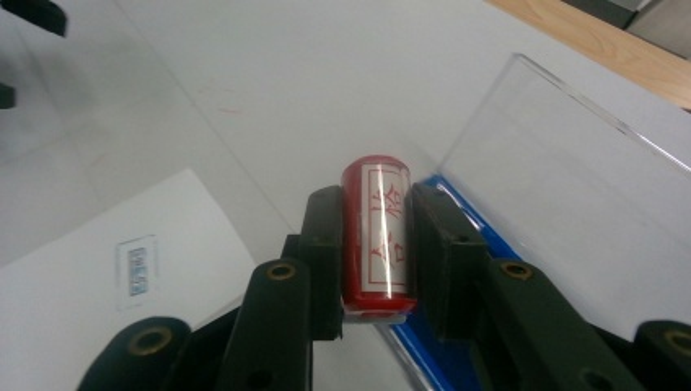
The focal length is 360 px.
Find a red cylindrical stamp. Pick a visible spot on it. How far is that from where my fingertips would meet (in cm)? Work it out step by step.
Where the fingertips would meet: pixel (372, 215), depth ≈ 11.2 cm
Red cylindrical stamp: pixel (377, 263), depth ≈ 8.6 cm
Ahead = object depth - fingertip depth = 8.6 - 11.2 = -2.6 cm
Right of the fingertips ≈ -0.1 cm
Down from the fingertips ≈ 1.0 cm
Straight-line distance = sqrt(ahead^2 + right^2 + down^2) = sqrt((-2.6)^2 + (-0.1)^2 + 1.0^2) = 2.8 cm
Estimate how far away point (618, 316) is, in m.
0.195
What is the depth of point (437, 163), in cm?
25.3
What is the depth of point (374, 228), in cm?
9.0
